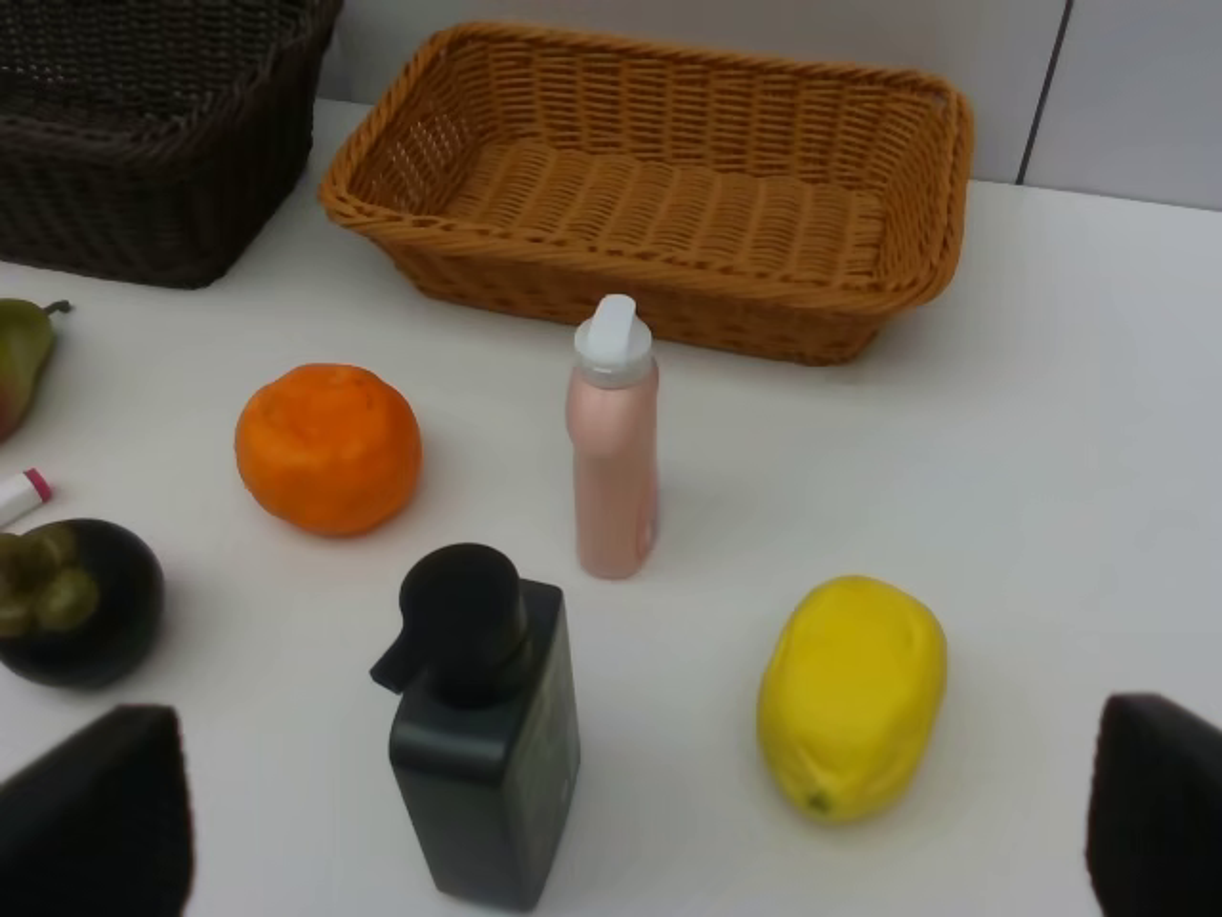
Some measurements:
Estimate the oval yellow lemon's real width, not how big it looks in the image. Answer: 5.5cm
The oval yellow lemon — how long is it? Answer: 8.2cm
At what distance from the camera does the slim pink bottle at <615, 470> appear? Answer: 42.1cm
hey which is further back, the tall dark green pump bottle at <489, 765> or the orange-tan wicker basket Answer: The orange-tan wicker basket
Width of the slim pink bottle at <615, 470> please. Answer: 3.3cm
